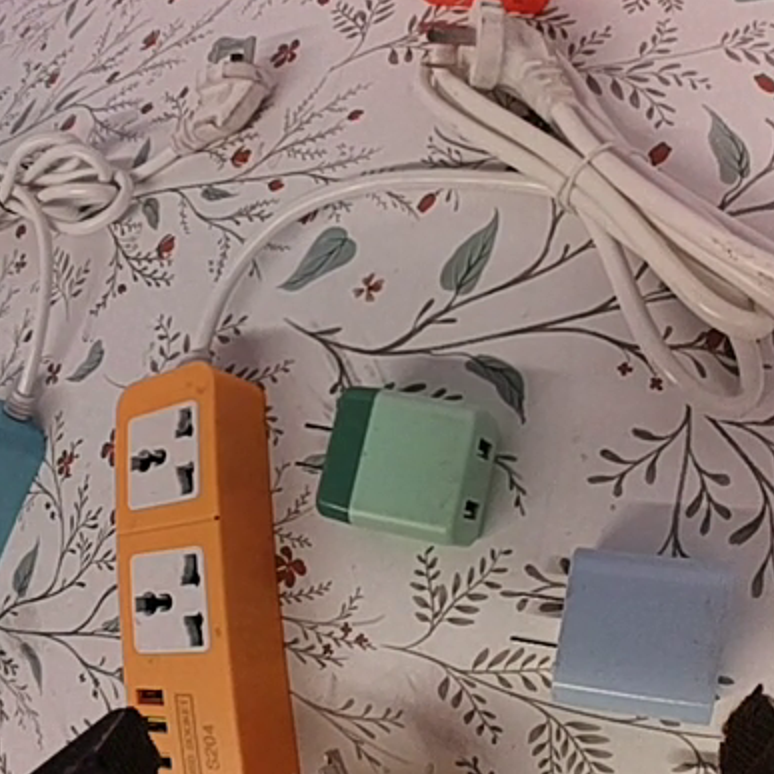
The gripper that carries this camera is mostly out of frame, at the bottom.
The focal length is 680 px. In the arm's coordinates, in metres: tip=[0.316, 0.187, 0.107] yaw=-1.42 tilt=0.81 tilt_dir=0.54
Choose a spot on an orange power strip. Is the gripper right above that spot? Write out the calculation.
Orange power strip: at (189, 597)
Where the gripper would land: (548, 687)
Error right in the image ≈ -0.112 m
Error up in the image ≈ 0.023 m
Image right, in the arm's axes = (cos(yaw), sin(yaw)) = (cos(-1.42), sin(-1.42)) = (0.150, -0.989)
Image up, in the arm's axes = (-sin(yaw), cos(yaw)) = (0.989, 0.150)
Move = error right × image right + error up × image up = -0.112 × (0.150, -0.989) + 0.023 × (0.989, 0.150) = (0.006, 0.114) m
Target = tip + move = (0.316, 0.187) + (0.006, 0.114) = (0.322, 0.301) m
Distance to move = √(0.006² + 0.114²) = 0.114 m
Lined up (within 0.02 m)? 0.114 ≥ 0.02, so no
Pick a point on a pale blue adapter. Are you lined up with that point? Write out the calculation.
Pale blue adapter: at (645, 633)
Where the gripper would land: (548, 687)
Error right in the image ≈ 0.025 m
Error up in the image ≈ 0.012 m
Image right, in the arm's axes = (cos(yaw), sin(yaw)) = (cos(-1.42), sin(-1.42)) = (0.150, -0.989)
Image up, in the arm's axes = (-sin(yaw), cos(yaw)) = (0.989, 0.150)
Move = error right × image right + error up × image up = 0.025 × (0.150, -0.989) + 0.012 × (0.989, 0.150) = (0.016, -0.023) m
Target = tip + move = (0.316, 0.187) + (0.016, -0.023) = (0.332, 0.164) m
Distance to move = √(0.016² + (-0.023)²) = 0.028 m
Lined up (within 0.02 m)? 0.028 ≥ 0.02, so no
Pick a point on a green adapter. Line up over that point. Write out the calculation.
Green adapter: at (409, 463)
Where the gripper would land: (548, 687)
Error right in the image ≈ -0.036 m
Error up in the image ≈ 0.061 m
Image right, in the arm's axes = (cos(yaw), sin(yaw)) = (cos(-1.42), sin(-1.42)) = (0.150, -0.989)
Image up, in the arm's axes = (-sin(yaw), cos(yaw)) = (0.989, 0.150)
Move = error right × image right + error up × image up = -0.036 × (0.150, -0.989) + 0.061 × (0.989, 0.150) = (0.055, 0.045) m
Target = tip + move = (0.316, 0.187) + (0.055, 0.045) = (0.371, 0.232) m
Distance to move = √(0.055² + 0.045²) = 0.071 m
Lined up to begin with (within 0.02 m)? 0.071 ≥ 0.02, so no
